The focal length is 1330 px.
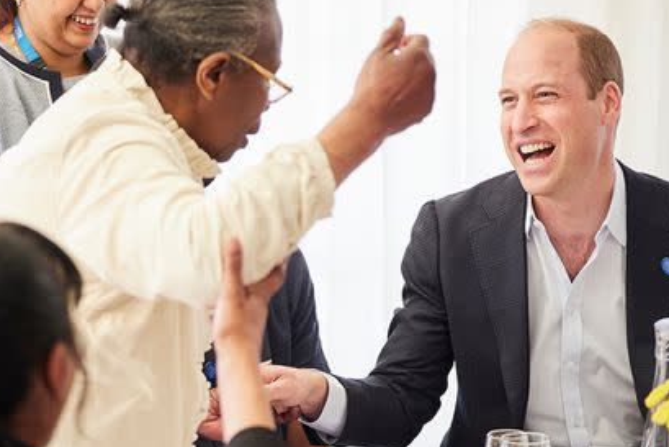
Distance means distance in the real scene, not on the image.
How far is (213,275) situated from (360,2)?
2577 mm

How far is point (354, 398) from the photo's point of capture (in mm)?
2411

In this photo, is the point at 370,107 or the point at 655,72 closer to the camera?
the point at 370,107

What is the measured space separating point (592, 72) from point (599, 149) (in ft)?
0.51

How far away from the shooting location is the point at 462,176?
152 inches

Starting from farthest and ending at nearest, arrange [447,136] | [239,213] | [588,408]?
[447,136]
[588,408]
[239,213]

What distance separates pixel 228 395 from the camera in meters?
1.25

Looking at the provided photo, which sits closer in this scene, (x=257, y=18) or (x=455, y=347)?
(x=257, y=18)

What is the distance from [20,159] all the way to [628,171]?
157 centimetres

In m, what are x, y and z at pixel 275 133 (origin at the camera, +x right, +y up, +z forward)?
(-0.16, 0.25, 3.69)

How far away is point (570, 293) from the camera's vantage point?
8.41ft

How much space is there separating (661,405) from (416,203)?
2.30 metres

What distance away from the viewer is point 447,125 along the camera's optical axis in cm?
383

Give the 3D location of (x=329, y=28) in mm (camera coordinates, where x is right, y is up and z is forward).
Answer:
(-13, 543, 3722)

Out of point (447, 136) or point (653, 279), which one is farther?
point (447, 136)

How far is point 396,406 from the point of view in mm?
2516

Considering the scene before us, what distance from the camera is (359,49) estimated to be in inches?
147

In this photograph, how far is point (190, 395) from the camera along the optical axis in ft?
5.14

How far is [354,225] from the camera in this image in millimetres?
3781

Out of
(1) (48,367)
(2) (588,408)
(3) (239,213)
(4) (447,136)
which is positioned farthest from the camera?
(4) (447,136)

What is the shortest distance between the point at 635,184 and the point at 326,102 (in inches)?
49.5

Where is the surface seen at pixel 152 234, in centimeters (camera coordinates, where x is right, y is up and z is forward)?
(-17, -1, 126)

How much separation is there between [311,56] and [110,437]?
2.37 m
